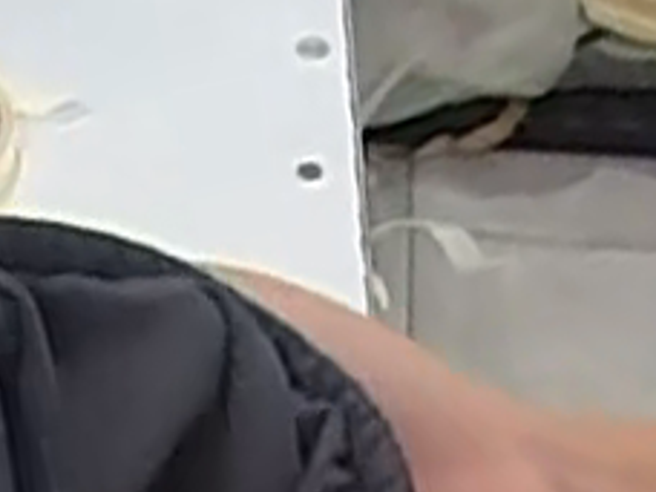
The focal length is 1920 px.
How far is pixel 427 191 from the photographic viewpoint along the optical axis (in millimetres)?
1772

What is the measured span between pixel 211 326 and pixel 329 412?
0.021 meters

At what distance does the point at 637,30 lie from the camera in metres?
1.749

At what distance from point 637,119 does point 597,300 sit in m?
0.247

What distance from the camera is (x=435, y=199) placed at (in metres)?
1.777

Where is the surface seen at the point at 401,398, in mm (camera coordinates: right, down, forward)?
(12, 24, 307)

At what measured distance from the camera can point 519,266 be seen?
1.693 meters

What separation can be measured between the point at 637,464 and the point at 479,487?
34 mm

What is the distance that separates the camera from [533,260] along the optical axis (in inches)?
67.28

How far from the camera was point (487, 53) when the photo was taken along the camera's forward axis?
176.1cm

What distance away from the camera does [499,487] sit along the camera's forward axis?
0.308 meters

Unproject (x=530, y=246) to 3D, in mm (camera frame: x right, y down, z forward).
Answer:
(180, 0, 1728)

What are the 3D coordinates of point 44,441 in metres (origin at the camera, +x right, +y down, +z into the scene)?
(-0.036, 0.025, 0.246)

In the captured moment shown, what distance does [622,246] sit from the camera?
1.771 metres

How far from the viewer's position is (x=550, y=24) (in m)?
1.768

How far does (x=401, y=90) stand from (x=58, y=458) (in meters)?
1.538
